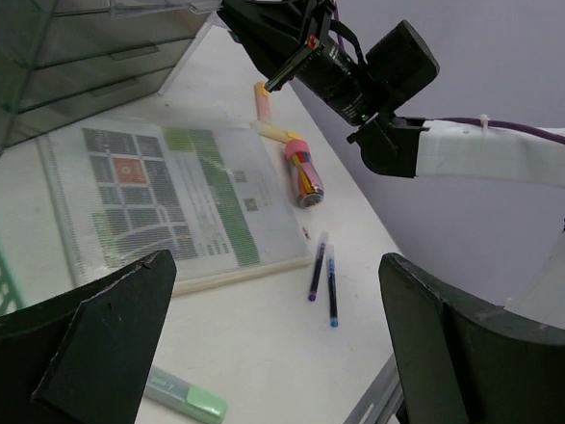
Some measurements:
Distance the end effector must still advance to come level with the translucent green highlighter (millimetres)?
approx. 9 millimetres
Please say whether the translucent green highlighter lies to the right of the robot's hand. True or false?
false
